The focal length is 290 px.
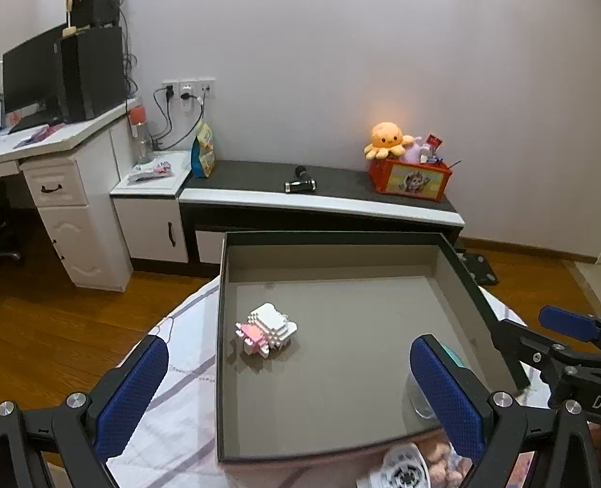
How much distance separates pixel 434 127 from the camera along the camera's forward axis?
1.246m

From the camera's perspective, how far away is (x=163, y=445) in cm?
18.1

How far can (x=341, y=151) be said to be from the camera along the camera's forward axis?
1327 millimetres

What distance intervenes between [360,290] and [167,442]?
26.6 cm

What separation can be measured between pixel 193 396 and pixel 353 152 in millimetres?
1295

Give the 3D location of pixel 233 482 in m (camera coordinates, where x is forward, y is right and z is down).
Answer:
(0.169, -0.050, 0.187)

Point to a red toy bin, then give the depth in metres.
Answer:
[411,177], 1.175 metres

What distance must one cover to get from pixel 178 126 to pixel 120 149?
0.298m

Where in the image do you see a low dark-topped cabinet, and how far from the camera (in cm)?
(322, 199), 111.4 cm

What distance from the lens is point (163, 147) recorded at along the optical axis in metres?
1.250

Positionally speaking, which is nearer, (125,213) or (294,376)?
(294,376)

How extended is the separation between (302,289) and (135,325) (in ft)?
3.307

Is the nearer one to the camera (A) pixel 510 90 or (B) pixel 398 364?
(B) pixel 398 364

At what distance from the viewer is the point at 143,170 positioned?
1.081 meters

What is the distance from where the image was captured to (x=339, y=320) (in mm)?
309

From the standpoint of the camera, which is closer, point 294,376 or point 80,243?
point 294,376

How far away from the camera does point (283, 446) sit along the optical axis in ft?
0.651

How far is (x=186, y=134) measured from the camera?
1.222 meters

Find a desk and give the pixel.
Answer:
(32, 150)

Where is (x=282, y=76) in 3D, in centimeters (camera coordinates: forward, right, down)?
(110.4, -6.7, -71.3)
